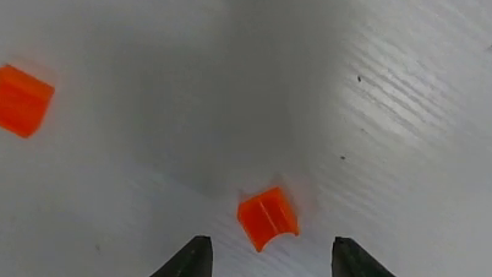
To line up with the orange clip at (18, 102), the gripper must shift left.
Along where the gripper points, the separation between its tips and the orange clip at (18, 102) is 3.4 cm.
